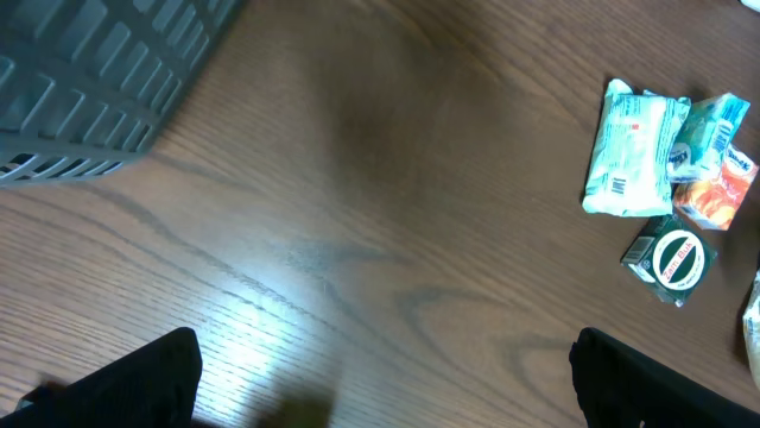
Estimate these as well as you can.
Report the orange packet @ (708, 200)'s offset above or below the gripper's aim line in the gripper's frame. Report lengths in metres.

down by 0.071

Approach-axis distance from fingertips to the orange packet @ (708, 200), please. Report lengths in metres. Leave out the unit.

0.254

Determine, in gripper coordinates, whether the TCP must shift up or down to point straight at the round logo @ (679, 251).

down

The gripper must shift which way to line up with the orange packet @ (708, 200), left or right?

right

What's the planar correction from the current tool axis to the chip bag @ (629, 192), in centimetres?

right by 22.2, down by 6.1

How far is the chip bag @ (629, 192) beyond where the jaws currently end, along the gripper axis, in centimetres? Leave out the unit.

24.8

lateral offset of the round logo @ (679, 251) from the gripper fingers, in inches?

right by 10.9

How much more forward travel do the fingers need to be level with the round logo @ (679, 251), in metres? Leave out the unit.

0.236

